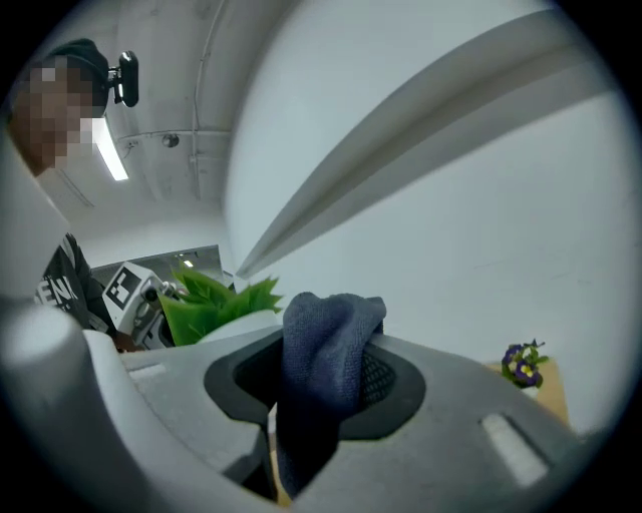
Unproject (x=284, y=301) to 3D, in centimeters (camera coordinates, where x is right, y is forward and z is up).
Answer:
(-30.8, 129.6, -43.2)

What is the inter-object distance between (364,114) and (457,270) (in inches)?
18.55

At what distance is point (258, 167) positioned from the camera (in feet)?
2.793

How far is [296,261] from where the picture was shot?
3.259 ft

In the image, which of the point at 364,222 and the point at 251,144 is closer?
the point at 364,222

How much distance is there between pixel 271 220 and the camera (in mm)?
792

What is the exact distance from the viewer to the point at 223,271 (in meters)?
2.586

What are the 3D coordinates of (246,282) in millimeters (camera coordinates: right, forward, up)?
(-1340, 2615, -544)

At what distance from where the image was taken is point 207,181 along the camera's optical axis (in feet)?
7.349

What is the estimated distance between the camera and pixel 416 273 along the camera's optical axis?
42.6 centimetres

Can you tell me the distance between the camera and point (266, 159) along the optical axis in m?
0.746

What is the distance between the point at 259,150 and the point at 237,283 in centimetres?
252.6

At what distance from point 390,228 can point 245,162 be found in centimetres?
122.6

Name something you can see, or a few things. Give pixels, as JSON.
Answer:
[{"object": "plant", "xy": [216, 302]}, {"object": "cloth", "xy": [323, 352]}]

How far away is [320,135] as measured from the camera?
0.411m

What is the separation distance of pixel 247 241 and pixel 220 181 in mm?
2022

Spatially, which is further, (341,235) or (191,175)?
(191,175)

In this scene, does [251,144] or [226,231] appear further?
[226,231]
